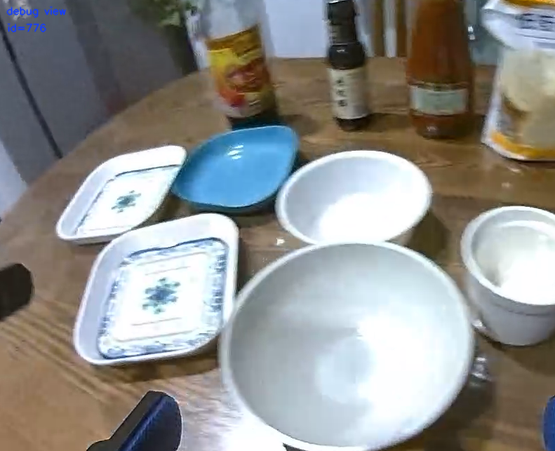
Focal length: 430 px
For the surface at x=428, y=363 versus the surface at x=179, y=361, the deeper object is the surface at x=179, y=361.
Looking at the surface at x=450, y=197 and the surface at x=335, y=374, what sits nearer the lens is the surface at x=335, y=374.
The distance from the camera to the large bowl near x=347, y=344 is 29.2 centimeters.
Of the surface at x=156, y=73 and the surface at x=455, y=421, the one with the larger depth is the surface at x=156, y=73.
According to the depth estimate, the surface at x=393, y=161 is 35.3 centimeters from the camera.
